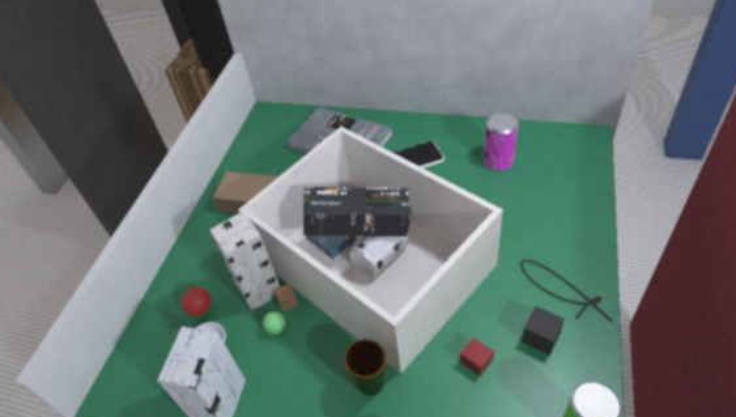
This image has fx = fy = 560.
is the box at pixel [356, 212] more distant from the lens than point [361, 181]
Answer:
no
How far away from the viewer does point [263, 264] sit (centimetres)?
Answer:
Roughly 107.8 cm.
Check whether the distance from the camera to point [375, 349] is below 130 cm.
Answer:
yes
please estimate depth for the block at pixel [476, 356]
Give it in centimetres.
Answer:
Somewhere near 100.7 cm.
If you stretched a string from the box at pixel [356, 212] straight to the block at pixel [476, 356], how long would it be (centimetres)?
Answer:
The distance is about 33.1 cm.
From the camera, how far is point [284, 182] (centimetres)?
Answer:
The depth is 115.4 cm.
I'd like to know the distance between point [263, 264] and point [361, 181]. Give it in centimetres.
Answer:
Somewhere around 34.0 cm.
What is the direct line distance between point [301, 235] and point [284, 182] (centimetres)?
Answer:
I get 15.7 cm.
